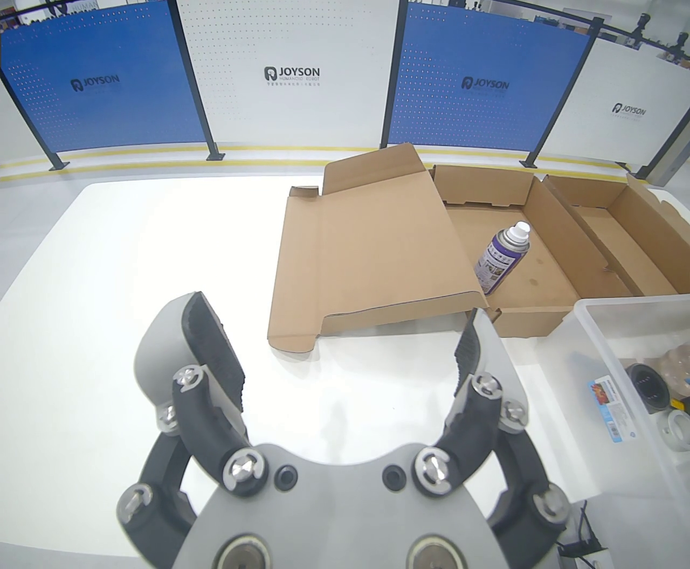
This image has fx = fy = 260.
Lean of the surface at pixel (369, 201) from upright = 74 degrees
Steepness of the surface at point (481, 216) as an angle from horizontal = 1 degree
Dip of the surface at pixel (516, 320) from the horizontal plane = 88 degrees
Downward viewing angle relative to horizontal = 52 degrees
